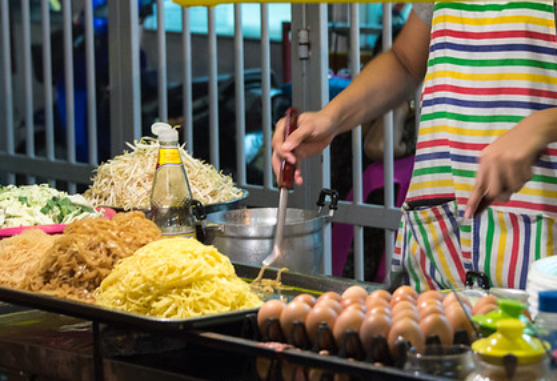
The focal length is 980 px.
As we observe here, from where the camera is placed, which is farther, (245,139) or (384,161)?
(245,139)

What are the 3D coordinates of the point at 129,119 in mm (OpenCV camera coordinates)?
(-688, -331, 4555)

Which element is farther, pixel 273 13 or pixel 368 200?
pixel 273 13

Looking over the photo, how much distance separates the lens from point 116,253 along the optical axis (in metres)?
2.07

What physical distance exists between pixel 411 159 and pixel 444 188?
6.29ft

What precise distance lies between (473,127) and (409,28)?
37cm

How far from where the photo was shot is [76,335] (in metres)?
2.09

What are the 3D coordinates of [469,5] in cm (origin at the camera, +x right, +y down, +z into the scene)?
(44, -43, 225)

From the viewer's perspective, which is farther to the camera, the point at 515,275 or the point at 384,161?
the point at 384,161

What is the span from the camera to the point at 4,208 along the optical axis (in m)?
2.73

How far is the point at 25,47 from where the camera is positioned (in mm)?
5107

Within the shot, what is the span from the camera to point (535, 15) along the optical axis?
2.12m

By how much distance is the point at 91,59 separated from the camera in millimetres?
4814

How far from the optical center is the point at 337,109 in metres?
2.40

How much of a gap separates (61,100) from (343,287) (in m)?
3.93

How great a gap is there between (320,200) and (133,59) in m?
2.29

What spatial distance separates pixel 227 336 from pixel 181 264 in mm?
213

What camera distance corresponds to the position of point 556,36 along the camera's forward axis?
2.12m

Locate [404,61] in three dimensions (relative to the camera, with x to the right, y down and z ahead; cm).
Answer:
(33, -33, 251)

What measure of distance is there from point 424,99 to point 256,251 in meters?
0.55

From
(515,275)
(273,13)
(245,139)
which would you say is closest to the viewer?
(515,275)

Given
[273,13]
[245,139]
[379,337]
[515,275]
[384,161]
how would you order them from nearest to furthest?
[379,337] < [515,275] < [384,161] < [245,139] < [273,13]

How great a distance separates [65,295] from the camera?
1973 mm
